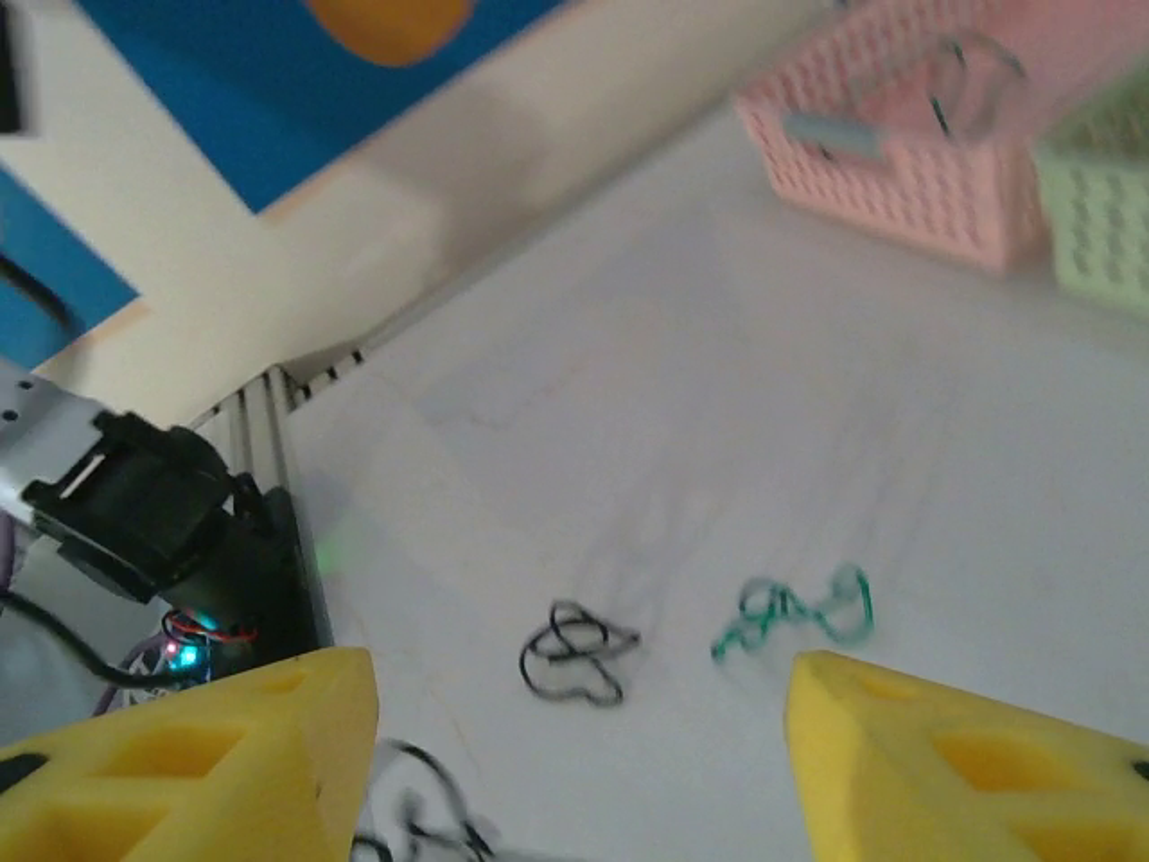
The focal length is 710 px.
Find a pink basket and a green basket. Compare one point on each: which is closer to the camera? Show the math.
Pink basket: at (868, 160), depth: about 39.3 cm
Green basket: at (1090, 160), depth: about 28.7 cm
Depths: 28.7 < 39.3
Answer: green basket
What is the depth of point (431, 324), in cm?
62.8
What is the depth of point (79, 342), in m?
0.630
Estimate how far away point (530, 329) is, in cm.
55.0
